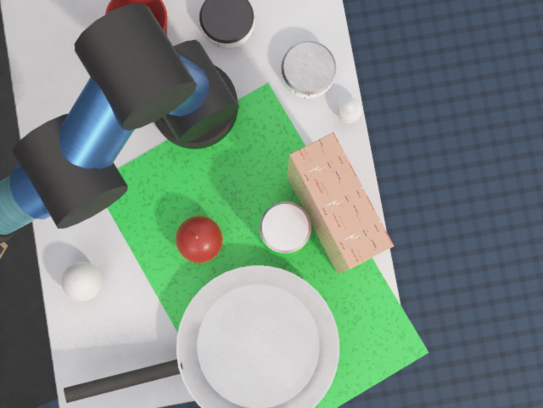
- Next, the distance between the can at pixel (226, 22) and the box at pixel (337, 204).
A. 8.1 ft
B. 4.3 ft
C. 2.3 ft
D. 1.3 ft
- D
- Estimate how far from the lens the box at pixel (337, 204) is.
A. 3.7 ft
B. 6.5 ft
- A
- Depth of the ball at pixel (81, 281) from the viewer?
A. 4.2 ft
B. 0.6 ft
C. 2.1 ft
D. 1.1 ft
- A
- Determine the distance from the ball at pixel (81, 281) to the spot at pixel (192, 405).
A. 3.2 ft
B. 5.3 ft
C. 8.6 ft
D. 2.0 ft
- A
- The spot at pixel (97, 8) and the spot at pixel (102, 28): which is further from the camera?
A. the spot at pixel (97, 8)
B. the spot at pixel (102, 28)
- A
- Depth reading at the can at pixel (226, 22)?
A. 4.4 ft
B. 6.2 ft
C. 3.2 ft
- A
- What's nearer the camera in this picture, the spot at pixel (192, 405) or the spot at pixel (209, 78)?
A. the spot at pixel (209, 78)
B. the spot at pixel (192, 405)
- A
